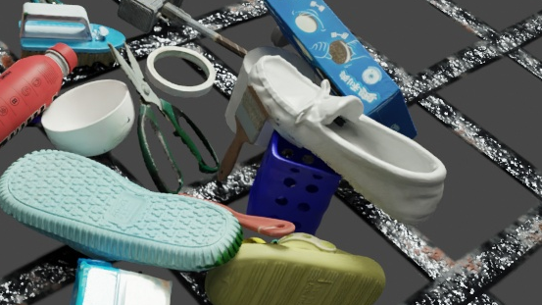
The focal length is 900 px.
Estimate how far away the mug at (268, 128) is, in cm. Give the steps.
Opposite edges: (289, 51), (231, 131)
Actual size ≈ 12.5 cm
Size in pixels = √((289 - 231)² + (131 - 51)²) = 99 px
Distance from the camera = focal length · actual size / size in pixels = 900 · 12.5 / 99 = 113.6 cm
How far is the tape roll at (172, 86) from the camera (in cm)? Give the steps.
Opposite edges: (146, 71), (216, 72)
Actual size ≈ 9.3 cm
Size in pixels = √((216 - 146)² + (72 - 71)²) = 70 px
Distance from the camera = focal length · actual size / size in pixels = 900 · 9.3 / 70 = 119.6 cm
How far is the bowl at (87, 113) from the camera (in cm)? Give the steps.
Opposite edges: (41, 118), (135, 118)
Actual size ≈ 10.8 cm
Size in pixels = 135 - 41 = 94 px
Distance from the camera = focal length · actual size / size in pixels = 900 · 10.8 / 94 = 103.4 cm
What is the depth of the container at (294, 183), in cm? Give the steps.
Opposite edges: (278, 134), (246, 213)
Actual size ≈ 9.5 cm
Size in pixels = √((278 - 246)² + (213 - 134)²) = 85 px
Distance from the camera = focal length · actual size / size in pixels = 900 · 9.5 / 85 = 100.6 cm
